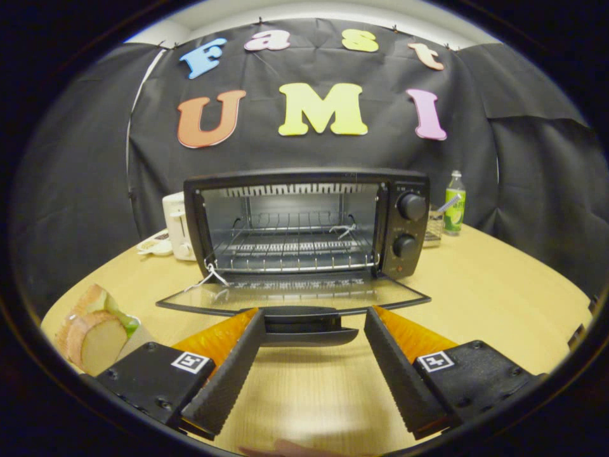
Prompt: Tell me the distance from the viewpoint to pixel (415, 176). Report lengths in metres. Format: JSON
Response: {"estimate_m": 0.238}

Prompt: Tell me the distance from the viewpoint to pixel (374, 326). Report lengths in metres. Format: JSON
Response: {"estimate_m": 0.112}

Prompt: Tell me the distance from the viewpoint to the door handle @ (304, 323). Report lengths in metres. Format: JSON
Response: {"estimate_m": 0.139}

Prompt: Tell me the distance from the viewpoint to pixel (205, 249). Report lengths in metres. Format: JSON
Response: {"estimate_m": 0.281}

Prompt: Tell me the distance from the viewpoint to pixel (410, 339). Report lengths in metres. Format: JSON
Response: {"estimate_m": 0.084}

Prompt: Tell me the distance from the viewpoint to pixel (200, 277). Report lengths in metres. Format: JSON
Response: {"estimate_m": 0.349}

